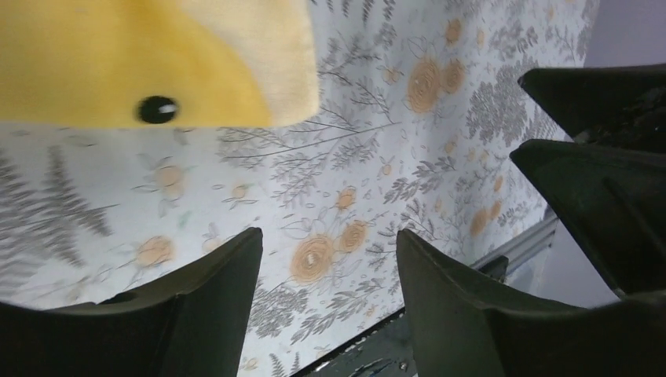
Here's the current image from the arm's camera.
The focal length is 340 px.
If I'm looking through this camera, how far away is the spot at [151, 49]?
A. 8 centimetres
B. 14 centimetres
B
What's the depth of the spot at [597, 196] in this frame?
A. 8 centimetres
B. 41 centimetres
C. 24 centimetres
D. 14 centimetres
D
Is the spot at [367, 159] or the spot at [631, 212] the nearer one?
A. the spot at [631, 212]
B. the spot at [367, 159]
A
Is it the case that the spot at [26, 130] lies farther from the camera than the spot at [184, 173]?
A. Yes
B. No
B
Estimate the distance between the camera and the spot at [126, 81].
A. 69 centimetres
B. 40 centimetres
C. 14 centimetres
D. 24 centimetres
C
